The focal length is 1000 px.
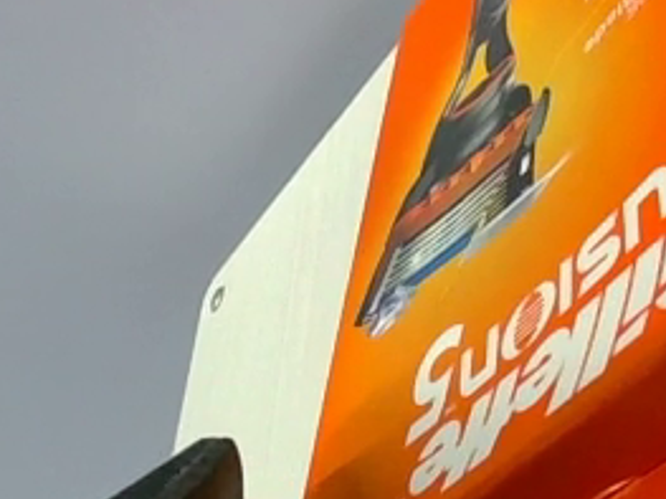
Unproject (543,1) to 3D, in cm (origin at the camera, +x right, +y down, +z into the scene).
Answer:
(3.5, -4.1, 16.6)

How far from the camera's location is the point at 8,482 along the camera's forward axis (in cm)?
68.6

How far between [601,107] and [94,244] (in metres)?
0.39

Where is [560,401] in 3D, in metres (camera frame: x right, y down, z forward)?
(0.023, 0.015, 0.099)

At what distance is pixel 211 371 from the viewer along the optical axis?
39.2 centimetres

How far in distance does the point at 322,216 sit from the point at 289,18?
0.275 ft

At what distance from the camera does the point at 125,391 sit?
1.929 feet

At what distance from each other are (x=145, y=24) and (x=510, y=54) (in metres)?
0.25

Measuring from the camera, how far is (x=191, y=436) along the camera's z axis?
1.255 feet

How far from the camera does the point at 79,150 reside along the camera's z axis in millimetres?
442

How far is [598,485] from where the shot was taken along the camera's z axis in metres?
0.10

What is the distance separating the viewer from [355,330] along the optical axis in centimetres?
16.5

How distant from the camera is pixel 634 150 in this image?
0.11 meters

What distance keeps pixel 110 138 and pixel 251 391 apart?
148mm

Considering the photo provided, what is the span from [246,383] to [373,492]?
223 millimetres

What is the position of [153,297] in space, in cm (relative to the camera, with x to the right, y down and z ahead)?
(-9.0, 2.5, 51.7)

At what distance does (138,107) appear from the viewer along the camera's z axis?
1.377ft

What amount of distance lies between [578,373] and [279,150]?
34.0cm
